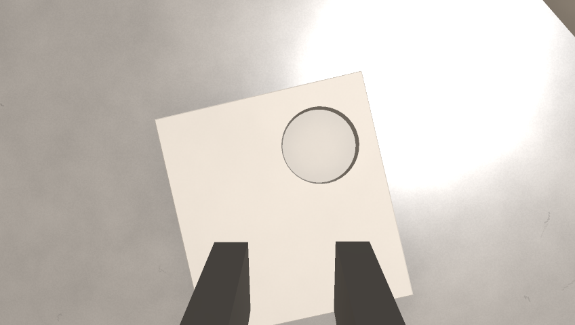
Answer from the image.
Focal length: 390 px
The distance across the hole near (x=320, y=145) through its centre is 39 mm.
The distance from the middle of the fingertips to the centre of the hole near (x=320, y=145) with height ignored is 43 mm.
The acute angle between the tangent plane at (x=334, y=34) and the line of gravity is 90 deg.
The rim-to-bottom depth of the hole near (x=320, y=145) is 13 mm.
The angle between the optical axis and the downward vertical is 2 deg.
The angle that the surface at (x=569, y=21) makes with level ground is 90 deg.
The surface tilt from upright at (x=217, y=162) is 90 deg.
